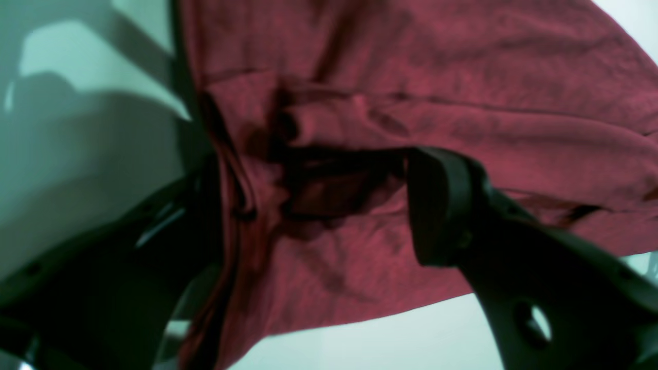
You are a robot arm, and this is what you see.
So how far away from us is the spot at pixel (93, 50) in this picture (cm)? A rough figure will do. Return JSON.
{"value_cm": 8}
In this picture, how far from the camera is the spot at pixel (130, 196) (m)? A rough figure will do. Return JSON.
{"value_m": 0.10}
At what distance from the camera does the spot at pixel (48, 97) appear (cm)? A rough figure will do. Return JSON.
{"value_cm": 8}
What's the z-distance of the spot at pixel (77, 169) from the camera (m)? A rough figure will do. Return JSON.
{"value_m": 0.09}
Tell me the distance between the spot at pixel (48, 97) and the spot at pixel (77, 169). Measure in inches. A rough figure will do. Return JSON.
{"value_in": 1}
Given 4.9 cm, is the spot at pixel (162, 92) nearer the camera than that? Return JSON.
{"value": false}
